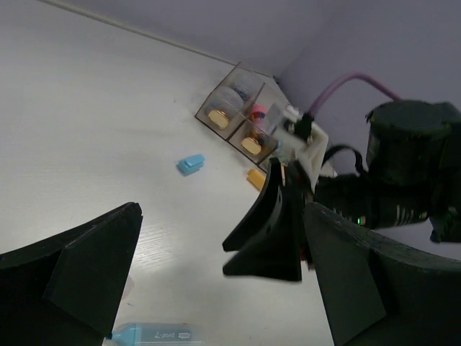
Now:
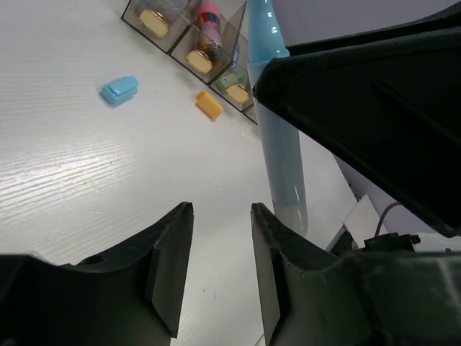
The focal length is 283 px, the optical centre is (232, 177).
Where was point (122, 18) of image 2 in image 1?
[195, 116]
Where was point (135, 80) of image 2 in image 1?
[202, 157]
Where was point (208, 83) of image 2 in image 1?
[257, 163]
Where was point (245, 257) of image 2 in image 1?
[289, 315]
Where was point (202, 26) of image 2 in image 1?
[254, 121]
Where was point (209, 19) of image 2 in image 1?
[258, 116]
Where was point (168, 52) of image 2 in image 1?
[227, 140]
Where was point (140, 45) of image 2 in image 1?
[207, 134]
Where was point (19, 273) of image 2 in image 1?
on the gripper
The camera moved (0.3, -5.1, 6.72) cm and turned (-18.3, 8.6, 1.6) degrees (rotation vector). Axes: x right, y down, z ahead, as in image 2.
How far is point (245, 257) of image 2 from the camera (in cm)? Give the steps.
In image 1: (289, 315)
Lens distortion: small
Corrected for the turn = (289, 315) rotated by (18.3, -8.6, -1.6) degrees = (244, 213)
Parallax in y = 213 - 257 = -44 px
Pixels from centre = 213 - 177 = 36 px
Depth = (focal length * move down - pixels from centre * move ahead) / parallax = (283 * (-5.1) - 36 * 6.72) / (-44) = (-1443.3 - 241.92) / (-44) = -1685.22 / (-44) = 38.3 cm
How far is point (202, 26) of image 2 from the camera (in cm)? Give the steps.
In image 1: (254, 121)
Lens distortion: small
Corrected for the turn = (254, 121) rotated by (18.3, -8.6, -1.6) degrees = (208, 17)
Parallax in y = 17 - 26 = -9 px, too small to triangulate
Depth by eye: about 46.8 cm
